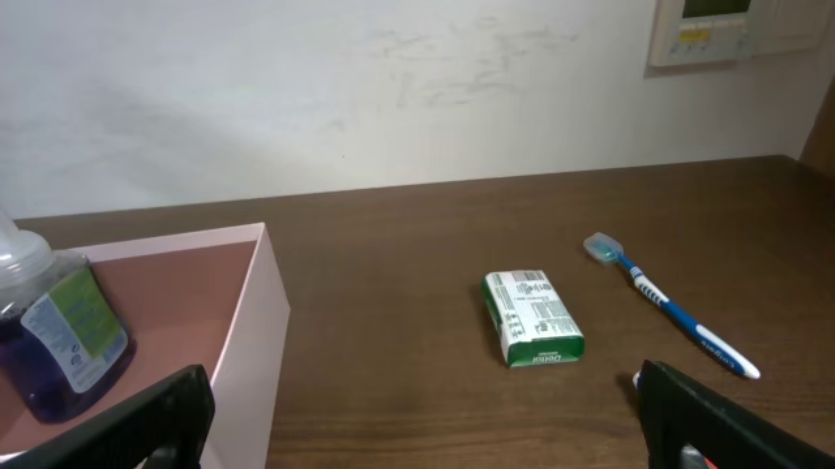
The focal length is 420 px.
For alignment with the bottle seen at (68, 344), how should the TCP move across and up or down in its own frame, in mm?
Left by 240 mm, down by 120 mm.

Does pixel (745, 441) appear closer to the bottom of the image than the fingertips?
Yes.

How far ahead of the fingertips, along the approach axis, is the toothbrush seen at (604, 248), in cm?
30.6 cm.

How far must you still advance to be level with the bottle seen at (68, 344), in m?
0.158 m.

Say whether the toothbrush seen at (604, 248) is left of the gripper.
No.

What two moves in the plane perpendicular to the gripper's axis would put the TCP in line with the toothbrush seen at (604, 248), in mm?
Right by 188 mm, down by 117 mm.

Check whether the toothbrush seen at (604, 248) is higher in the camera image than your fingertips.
Yes.

